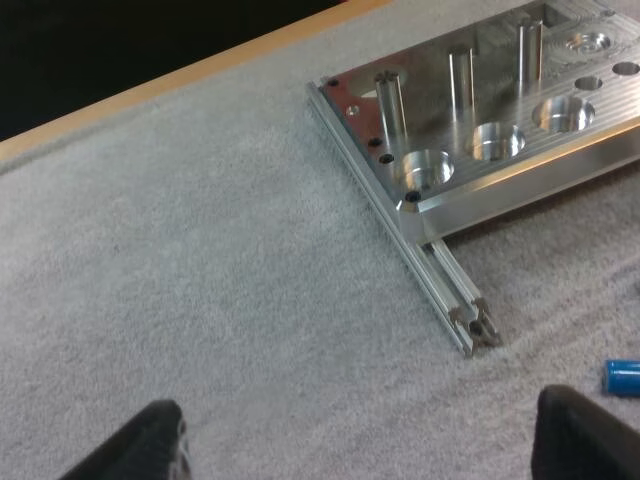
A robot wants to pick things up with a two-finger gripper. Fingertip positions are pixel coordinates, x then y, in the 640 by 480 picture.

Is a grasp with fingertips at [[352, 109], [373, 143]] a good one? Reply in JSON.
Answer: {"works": false, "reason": "slips"}

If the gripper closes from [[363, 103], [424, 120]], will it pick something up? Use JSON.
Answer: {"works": true}

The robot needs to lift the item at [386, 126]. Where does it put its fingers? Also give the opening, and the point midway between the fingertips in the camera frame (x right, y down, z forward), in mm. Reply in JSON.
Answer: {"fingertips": [[350, 112], [434, 112]], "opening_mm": 63, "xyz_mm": [43, -100, 441]}

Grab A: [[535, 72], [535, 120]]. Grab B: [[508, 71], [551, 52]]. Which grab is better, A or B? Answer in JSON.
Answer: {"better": "B", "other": "misses"}

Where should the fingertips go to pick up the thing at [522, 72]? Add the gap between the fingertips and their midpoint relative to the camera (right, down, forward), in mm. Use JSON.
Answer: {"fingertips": [[489, 68], [569, 53]], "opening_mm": 56, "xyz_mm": [144, -139, 448]}

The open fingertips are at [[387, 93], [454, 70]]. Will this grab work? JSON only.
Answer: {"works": false, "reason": "misses"}

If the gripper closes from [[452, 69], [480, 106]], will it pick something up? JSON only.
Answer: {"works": true}

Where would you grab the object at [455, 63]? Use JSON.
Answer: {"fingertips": [[425, 100], [492, 73]]}

